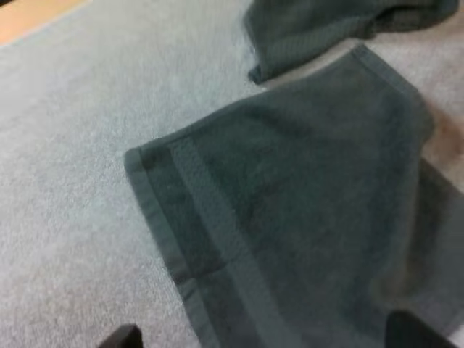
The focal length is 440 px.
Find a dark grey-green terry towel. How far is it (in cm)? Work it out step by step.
Pixel: (300, 222)
Edges: (177, 288), (437, 174)
Span in the image = √((437 − 177)² + (288 − 174)²) = 284 px
Actual span ≈ 21.2 cm
Depth = focal length × actual span ÷ span in the image = 440 × 21.2 ÷ 284 = 32.8 cm
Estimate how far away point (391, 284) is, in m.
0.308
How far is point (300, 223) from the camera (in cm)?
32.6
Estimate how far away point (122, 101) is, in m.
0.368
